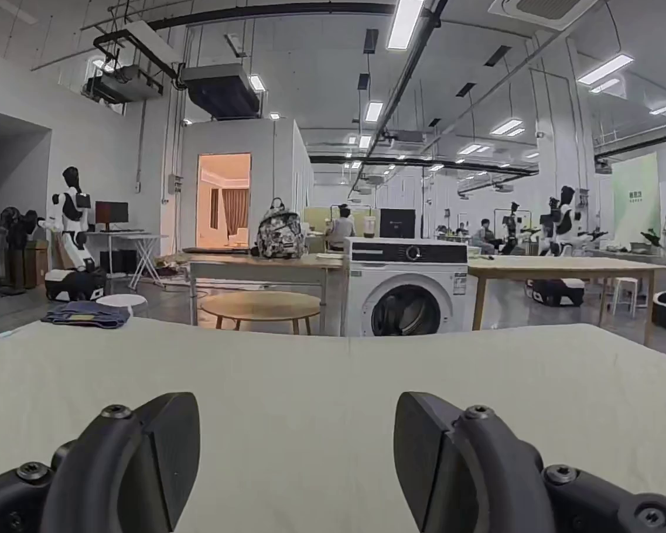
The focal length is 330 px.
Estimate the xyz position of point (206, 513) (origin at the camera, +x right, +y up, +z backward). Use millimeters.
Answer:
(-141, -304, -313)

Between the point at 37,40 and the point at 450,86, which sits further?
the point at 450,86

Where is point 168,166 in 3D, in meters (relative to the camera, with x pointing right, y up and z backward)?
(-3.157, 1.937, -5.742)

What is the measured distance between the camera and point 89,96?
4326mm

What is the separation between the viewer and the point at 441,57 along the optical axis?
689.5cm

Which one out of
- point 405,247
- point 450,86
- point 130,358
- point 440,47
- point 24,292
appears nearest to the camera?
point 130,358

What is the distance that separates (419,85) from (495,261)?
836.0cm

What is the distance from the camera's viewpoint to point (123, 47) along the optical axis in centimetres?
400.3

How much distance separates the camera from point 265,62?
7.052m

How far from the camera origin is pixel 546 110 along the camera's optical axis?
5643mm

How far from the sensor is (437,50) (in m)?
6.625

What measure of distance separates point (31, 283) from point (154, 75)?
14.446 ft

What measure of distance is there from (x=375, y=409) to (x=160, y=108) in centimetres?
674.5

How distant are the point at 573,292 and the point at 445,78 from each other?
269.58 inches

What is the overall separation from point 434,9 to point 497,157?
5620 mm

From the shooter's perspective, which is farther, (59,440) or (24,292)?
(24,292)

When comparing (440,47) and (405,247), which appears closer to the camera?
(405,247)

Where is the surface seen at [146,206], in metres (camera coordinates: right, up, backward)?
(-3.508, 1.121, -5.577)

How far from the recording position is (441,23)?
215.13 inches

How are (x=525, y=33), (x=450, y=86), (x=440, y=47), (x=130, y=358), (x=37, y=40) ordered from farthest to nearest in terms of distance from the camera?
(x=450, y=86)
(x=440, y=47)
(x=525, y=33)
(x=37, y=40)
(x=130, y=358)

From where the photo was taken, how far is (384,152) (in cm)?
846.7

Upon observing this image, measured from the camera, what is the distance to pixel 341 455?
466 mm

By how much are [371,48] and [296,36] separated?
181.1 cm
